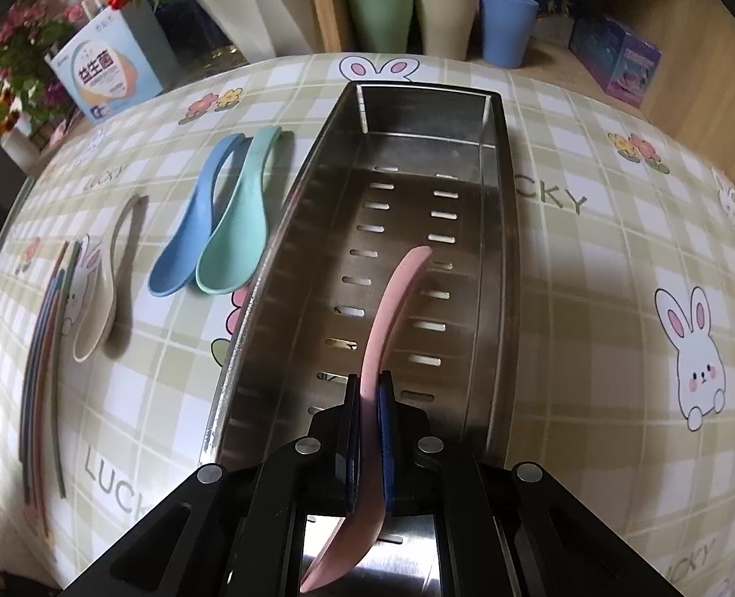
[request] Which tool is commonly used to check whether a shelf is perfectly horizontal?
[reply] A spirit level
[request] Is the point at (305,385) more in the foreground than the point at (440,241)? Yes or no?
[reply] Yes.
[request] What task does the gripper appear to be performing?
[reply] Placing or picking up a spoon
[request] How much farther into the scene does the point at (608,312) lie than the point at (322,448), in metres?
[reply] 0.055 meters.
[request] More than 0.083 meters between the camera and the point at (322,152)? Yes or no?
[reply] Yes.
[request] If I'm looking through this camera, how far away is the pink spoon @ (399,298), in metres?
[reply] 0.127 meters.
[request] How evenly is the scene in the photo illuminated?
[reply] The lighting is uneven, with some areas bright and others in shadow.
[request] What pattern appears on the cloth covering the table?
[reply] The cloth has a checked pattern decorated with cartoon rabbits, flowers and lettering.
